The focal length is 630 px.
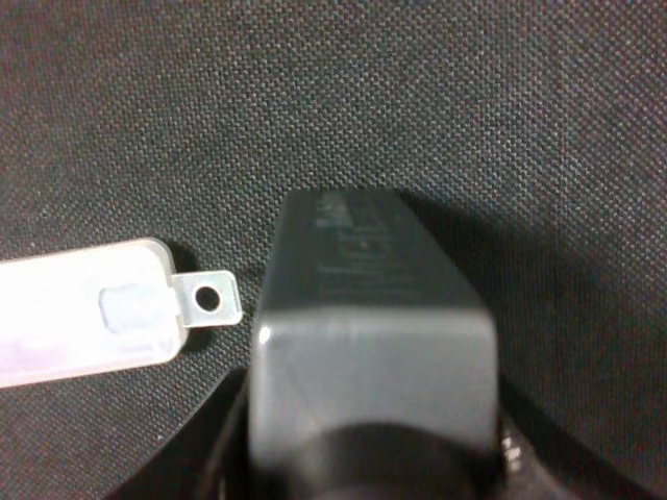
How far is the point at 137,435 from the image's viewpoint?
206 mm

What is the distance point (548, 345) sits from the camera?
19.5 cm

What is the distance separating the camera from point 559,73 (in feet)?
0.585

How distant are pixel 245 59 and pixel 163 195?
0.047m

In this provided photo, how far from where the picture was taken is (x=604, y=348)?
0.195m

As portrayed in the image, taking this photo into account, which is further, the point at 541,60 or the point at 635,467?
the point at 635,467

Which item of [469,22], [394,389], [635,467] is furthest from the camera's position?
[635,467]

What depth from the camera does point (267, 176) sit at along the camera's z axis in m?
0.187

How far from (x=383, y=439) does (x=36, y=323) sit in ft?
0.438

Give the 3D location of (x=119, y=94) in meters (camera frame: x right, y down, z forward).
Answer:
(-0.061, -0.046, 0.183)

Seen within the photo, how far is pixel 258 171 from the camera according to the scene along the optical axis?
18.7 cm

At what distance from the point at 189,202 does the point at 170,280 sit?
0.96 inches

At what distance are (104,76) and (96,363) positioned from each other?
83mm

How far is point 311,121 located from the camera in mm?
183

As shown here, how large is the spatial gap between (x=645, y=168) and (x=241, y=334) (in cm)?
13.0

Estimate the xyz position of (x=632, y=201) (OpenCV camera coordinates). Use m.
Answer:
(0.088, -0.015, 0.186)

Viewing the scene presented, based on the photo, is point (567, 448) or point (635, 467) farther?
point (635, 467)

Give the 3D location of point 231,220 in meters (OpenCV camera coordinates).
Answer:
(-0.030, -0.010, 0.190)

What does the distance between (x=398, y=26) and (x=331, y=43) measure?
19 millimetres

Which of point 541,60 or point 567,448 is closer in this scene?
point 567,448

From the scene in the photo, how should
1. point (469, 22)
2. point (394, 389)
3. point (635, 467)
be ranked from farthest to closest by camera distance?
point (635, 467), point (469, 22), point (394, 389)

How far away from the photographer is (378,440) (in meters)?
0.087

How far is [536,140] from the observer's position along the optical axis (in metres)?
0.182
